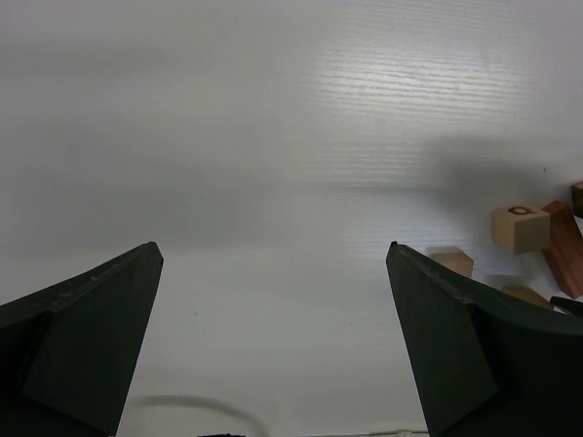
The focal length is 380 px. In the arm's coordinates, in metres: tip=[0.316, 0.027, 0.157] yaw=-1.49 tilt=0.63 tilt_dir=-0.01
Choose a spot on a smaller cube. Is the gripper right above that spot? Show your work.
Smaller cube: pixel (521, 226)
Where the gripper would land: (266, 179)
Gap right in the image ≈ 0.195 m
Gap up in the image ≈ -0.037 m
Image right, in the arm's axes = (cos(yaw), sin(yaw)) = (cos(-1.49), sin(-1.49)) = (0.081, -0.997)
Image up, in the arm's axes = (-sin(yaw), cos(yaw)) = (0.997, 0.081)
Move = gap right * image right + gap up * image up = 0.195 * (0.081, -0.997) + (-0.037) * (0.997, 0.081) = (-0.021, -0.197) m
New position = tip + move = (0.316, 0.027) + (-0.021, -0.197) = (0.295, -0.170) m
Length of the move = sqrt((-0.021)^2 + (-0.197)^2) = 0.198 m
Lined up (within 0.02 m)? 0.198 >= 0.02, so no
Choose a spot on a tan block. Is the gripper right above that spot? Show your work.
Tan block: pixel (457, 261)
Where the gripper would land: (266, 179)
Gap right in the image ≈ 0.157 m
Gap up in the image ≈ -0.072 m
Image right, in the arm's axes = (cos(yaw), sin(yaw)) = (cos(-1.49), sin(-1.49)) = (0.081, -0.997)
Image up, in the arm's axes = (-sin(yaw), cos(yaw)) = (0.997, 0.081)
Move = gap right * image right + gap up * image up = 0.157 * (0.081, -0.997) + (-0.072) * (0.997, 0.081) = (-0.059, -0.162) m
New position = tip + move = (0.316, 0.027) + (-0.059, -0.162) = (0.257, -0.135) m
Length of the move = sqrt((-0.059)^2 + (-0.162)^2) = 0.172 m
Lined up (within 0.02 m)? 0.172 >= 0.02, so no
